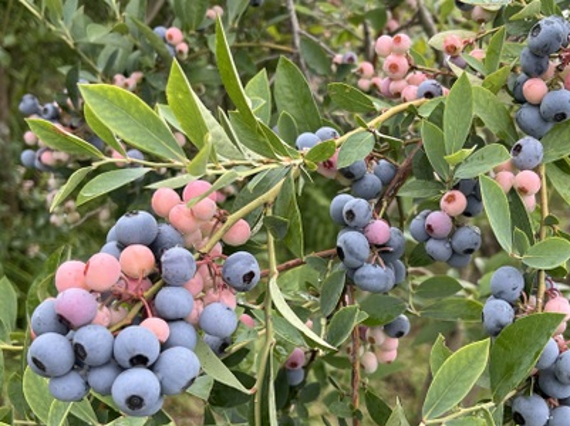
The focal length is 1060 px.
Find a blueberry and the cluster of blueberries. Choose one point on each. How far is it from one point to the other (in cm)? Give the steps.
Blueberry: at (137, 392), depth ~ 33.5 cm
Cluster of blueberries: at (141, 340), depth ~ 33.4 cm
Offset across the image ~ 1.7 cm
Depth offset = 33.5 - 33.4 = 0.1 cm
Total distance = sqrt(offset across the image**2 + depth offset**2) = sqrt(1.7**2 + 0.1**2) = 1.7 cm
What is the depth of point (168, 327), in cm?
35.1
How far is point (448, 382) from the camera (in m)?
0.377
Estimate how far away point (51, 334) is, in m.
0.342
